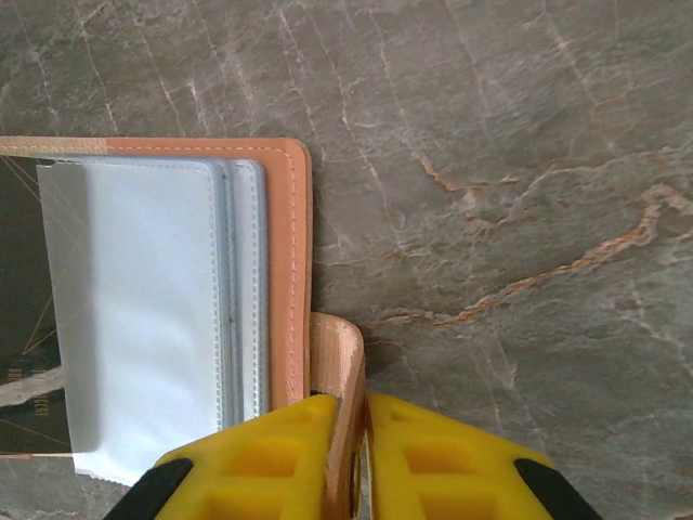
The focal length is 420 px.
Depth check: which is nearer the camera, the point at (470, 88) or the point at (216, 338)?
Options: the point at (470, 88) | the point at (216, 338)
the point at (470, 88)
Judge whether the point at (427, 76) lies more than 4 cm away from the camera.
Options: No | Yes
Yes
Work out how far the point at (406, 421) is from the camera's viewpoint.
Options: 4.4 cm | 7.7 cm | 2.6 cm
7.7 cm
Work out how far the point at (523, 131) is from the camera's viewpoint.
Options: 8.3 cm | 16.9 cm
8.3 cm
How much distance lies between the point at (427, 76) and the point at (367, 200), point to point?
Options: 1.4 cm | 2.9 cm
2.9 cm
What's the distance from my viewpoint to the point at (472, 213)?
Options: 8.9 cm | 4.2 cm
8.9 cm
